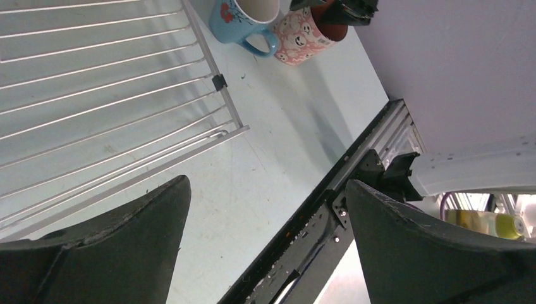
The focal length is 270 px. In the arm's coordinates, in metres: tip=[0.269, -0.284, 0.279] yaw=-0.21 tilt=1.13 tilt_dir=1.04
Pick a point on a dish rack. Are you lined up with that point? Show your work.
Dish rack: pixel (117, 107)
Spot straight below the gripper: (157, 191)
Gap right in the picture ≈ -0.056 m
Gap up in the picture ≈ 0.109 m
Picture right, in the arm's axes = (cos(yaw), sin(yaw)) = (cos(-0.21), sin(-0.21)) = (0.978, -0.208)
Picture up, in the arm's axes = (-sin(yaw), cos(yaw)) = (0.208, 0.978)
Move = gap right × picture right + gap up × picture up = -0.056 × (0.978, -0.208) + 0.109 × (0.208, 0.978) = (-0.032, 0.118) m
New position = tip + move = (0.269, -0.284) + (-0.032, 0.118) = (0.237, -0.166) m
Distance to move = √((-0.032)² + 0.118²) = 0.122 m
Lined up (within 0.02 m)? 0.122 ≥ 0.02, so no
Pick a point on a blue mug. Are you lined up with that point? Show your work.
Blue mug: pixel (243, 17)
Spot straight below the gripper: (157, 191)
Gap right in the picture ≈ 0.075 m
Gap up in the picture ≈ 0.232 m
Picture right, in the arm's axes = (cos(yaw), sin(yaw)) = (cos(-0.21), sin(-0.21)) = (0.978, -0.208)
Picture up, in the arm's axes = (-sin(yaw), cos(yaw)) = (0.208, 0.978)
Move = gap right × picture right + gap up × picture up = 0.075 × (0.978, -0.208) + 0.232 × (0.208, 0.978) = (0.122, 0.211) m
New position = tip + move = (0.269, -0.284) + (0.122, 0.211) = (0.391, -0.073) m
Distance to move = √(0.122² + 0.211²) = 0.244 m
Lined up (within 0.02 m)? 0.244 ≥ 0.02, so no
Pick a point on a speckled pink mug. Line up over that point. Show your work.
Speckled pink mug: pixel (306, 38)
Spot straight below the gripper: (157, 191)
Gap right in the picture ≈ 0.197 m
Gap up in the picture ≈ 0.246 m
Picture right, in the arm's axes = (cos(yaw), sin(yaw)) = (cos(-0.21), sin(-0.21)) = (0.978, -0.208)
Picture up, in the arm's axes = (-sin(yaw), cos(yaw)) = (0.208, 0.978)
Move = gap right × picture right + gap up × picture up = 0.197 × (0.978, -0.208) + 0.246 × (0.208, 0.978) = (0.244, 0.200) m
New position = tip + move = (0.269, -0.284) + (0.244, 0.200) = (0.513, -0.084) m
Distance to move = √(0.244² + 0.200²) = 0.315 m
Lined up already (within 0.02 m)? 0.315 ≥ 0.02, so no
